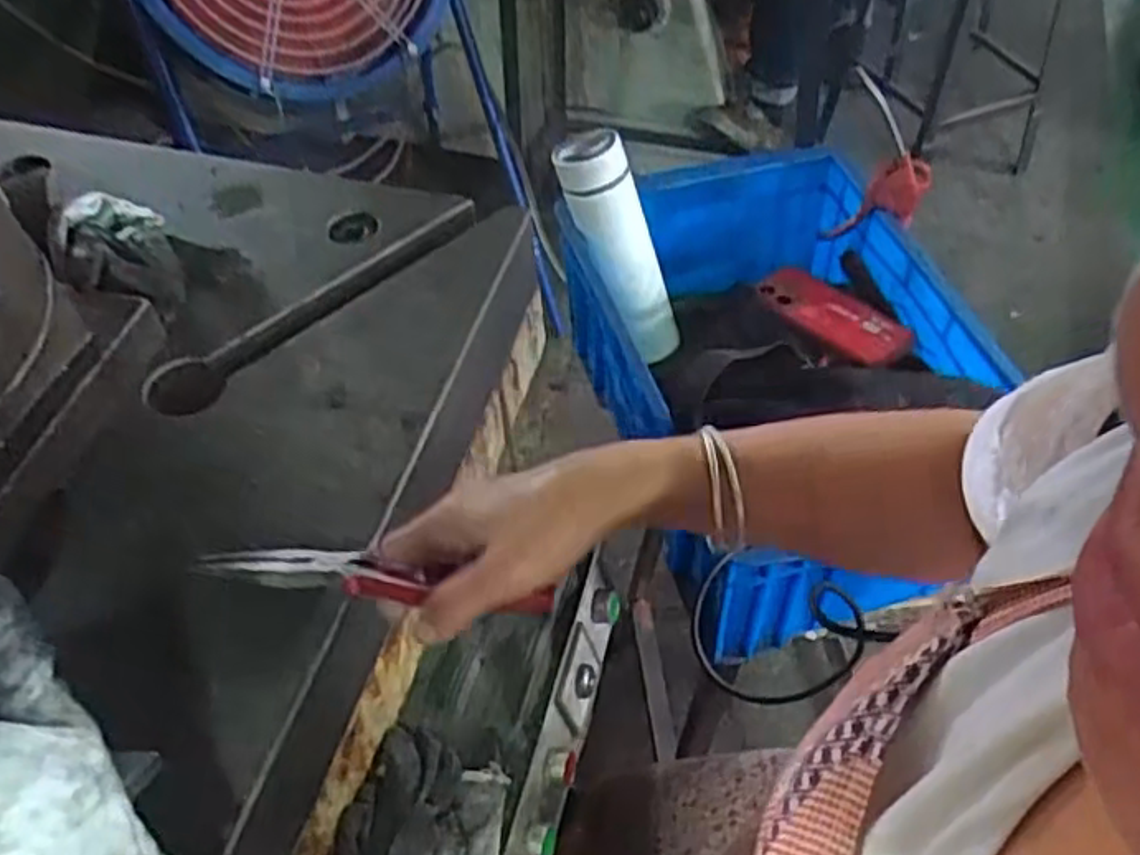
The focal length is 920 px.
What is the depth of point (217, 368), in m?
0.563
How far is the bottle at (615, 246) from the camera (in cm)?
86.1
